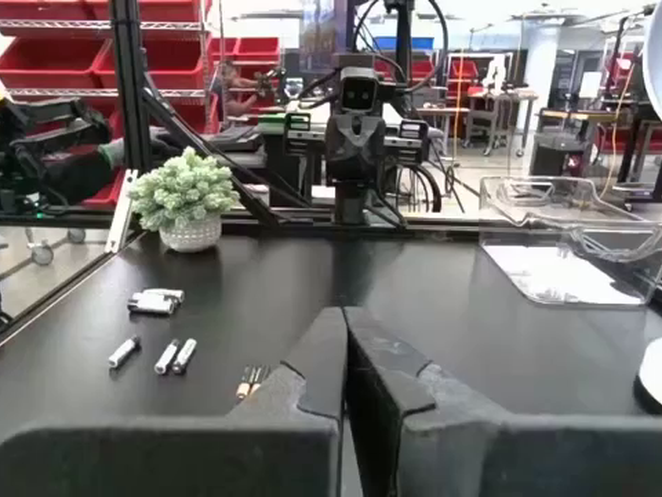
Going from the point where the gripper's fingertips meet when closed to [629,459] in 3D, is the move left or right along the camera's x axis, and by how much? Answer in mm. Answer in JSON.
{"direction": "right", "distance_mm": 22}

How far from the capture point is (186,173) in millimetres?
595

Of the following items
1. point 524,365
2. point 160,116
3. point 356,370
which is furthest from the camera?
point 160,116

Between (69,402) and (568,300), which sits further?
(568,300)

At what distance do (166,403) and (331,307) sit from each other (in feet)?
0.74

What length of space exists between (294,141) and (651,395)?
0.46 meters

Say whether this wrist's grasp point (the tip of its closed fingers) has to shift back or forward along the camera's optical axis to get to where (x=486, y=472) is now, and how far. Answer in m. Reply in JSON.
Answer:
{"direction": "back", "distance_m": 0.069}

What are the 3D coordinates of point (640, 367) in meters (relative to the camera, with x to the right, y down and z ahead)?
(0.278, 0.108, 0.424)

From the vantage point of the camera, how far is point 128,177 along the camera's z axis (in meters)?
0.70

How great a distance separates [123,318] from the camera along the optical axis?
1.546 ft

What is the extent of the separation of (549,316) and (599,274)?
0.11 metres

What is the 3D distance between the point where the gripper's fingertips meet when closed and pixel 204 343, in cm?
35.2

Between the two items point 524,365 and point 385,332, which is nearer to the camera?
point 385,332

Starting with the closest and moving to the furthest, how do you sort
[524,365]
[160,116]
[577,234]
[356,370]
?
[356,370] → [524,365] → [577,234] → [160,116]

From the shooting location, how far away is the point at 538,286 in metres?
0.57

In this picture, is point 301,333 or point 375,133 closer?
point 301,333

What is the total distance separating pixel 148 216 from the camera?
0.62 metres

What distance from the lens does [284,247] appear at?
0.70m

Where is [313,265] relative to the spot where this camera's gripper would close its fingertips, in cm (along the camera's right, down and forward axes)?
(-2.7, 0.5, 52.4)

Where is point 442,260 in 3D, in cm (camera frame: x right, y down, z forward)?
(16.0, 1.7, 66.9)

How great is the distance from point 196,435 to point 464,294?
1.807ft

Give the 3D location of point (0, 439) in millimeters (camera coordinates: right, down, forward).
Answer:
(-239, 138, 299)

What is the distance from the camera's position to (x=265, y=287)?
55.6 centimetres

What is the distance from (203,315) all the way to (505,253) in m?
0.43

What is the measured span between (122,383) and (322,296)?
248 millimetres

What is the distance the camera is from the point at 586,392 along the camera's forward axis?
1.254ft

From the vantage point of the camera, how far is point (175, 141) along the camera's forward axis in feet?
2.52
